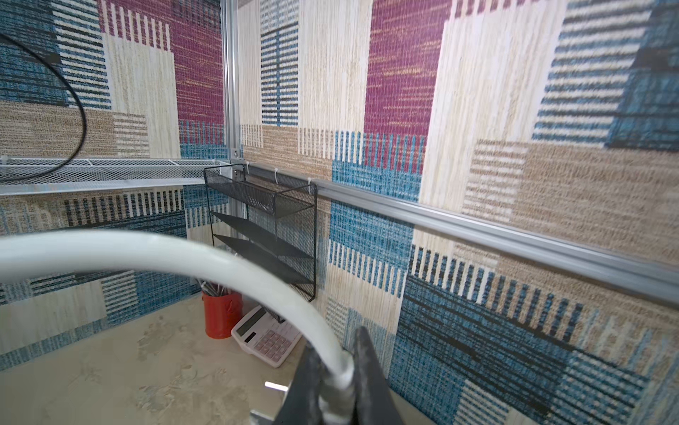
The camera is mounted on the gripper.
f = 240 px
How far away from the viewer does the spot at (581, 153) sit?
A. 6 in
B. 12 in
B
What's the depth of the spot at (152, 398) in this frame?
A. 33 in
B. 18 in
B
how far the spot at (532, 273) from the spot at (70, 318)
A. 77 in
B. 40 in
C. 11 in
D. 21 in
B
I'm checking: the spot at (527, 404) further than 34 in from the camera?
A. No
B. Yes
A
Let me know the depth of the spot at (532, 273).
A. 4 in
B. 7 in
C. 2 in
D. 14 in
D
